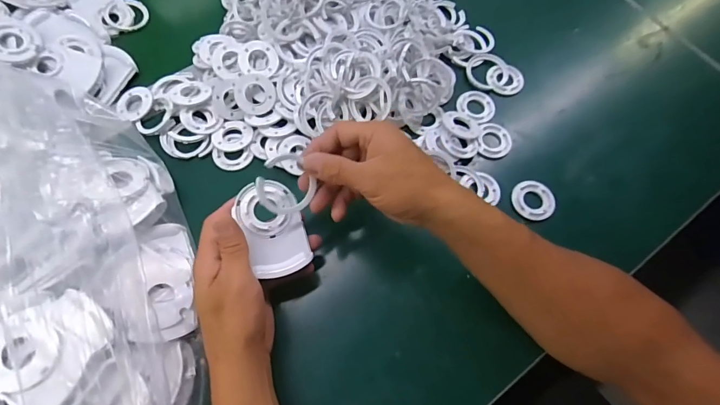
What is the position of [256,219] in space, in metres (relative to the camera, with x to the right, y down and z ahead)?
(-0.090, 0.014, 0.348)

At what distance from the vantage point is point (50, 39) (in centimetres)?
44.8

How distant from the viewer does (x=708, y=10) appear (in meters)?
1.15

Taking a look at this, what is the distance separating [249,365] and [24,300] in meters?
0.19

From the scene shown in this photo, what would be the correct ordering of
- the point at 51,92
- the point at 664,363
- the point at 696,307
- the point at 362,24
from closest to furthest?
the point at 664,363 < the point at 51,92 < the point at 362,24 < the point at 696,307

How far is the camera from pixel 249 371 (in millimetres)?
297

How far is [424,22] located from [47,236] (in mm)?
441

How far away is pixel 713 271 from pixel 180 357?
119.2 cm

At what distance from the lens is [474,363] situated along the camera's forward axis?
1.164 feet

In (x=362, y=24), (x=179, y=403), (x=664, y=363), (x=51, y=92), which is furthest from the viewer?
(x=362, y=24)

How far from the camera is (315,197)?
34.1cm

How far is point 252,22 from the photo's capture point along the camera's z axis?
0.46 metres

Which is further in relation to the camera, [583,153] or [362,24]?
[362,24]

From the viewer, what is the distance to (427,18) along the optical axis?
0.48 meters

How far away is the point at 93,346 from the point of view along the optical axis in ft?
1.02

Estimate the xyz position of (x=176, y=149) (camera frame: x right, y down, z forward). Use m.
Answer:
(-0.199, -0.057, 0.430)

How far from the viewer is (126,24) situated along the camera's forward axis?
1.660ft

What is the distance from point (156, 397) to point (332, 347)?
147mm

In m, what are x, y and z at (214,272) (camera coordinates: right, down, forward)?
(-0.112, 0.054, 0.306)

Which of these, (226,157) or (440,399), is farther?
(226,157)

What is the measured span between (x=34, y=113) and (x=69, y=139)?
0.03 metres

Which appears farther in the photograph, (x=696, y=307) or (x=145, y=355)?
(x=696, y=307)
